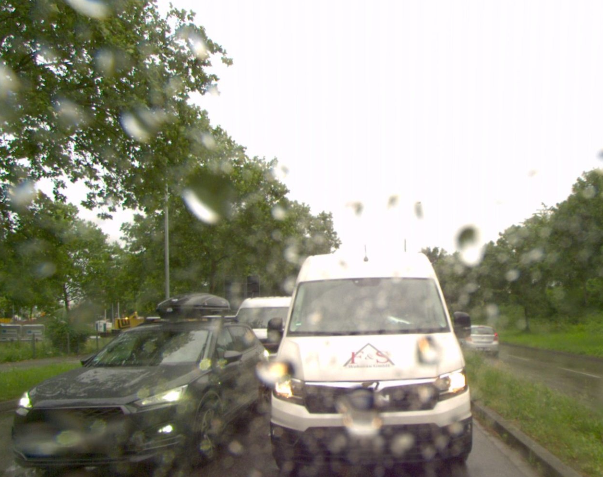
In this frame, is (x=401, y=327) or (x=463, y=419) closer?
(x=463, y=419)

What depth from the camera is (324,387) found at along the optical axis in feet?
12.2

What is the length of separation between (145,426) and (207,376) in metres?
1.21

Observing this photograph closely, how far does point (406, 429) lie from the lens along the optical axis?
3.40 m

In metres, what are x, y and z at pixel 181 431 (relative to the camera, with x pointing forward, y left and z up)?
(4.34, 1.18, -1.92)

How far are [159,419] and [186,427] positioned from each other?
0.27m

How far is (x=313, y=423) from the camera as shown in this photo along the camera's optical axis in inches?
140

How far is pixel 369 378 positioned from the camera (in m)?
3.71

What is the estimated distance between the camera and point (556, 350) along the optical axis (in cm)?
2097

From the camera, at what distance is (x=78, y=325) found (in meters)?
27.6

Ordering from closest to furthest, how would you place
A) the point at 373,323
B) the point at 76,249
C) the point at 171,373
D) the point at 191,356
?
the point at 171,373 < the point at 373,323 < the point at 191,356 < the point at 76,249

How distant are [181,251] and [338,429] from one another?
925 inches

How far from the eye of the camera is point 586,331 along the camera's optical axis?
97.3 feet

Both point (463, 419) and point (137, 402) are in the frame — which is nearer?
point (463, 419)

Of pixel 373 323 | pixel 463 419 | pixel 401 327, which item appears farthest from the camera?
pixel 373 323

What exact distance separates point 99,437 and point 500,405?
5644 millimetres

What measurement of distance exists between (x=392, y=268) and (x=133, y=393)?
3293 millimetres

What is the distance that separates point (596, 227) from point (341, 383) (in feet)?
74.7

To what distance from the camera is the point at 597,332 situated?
27639 mm

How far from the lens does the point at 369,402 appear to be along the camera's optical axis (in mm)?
3554

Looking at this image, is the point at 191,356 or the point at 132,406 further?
the point at 191,356

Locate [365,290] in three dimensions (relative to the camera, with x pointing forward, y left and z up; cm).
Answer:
(513, -79, -62)

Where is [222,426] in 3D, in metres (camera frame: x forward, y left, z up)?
(5.36, 0.97, -2.35)
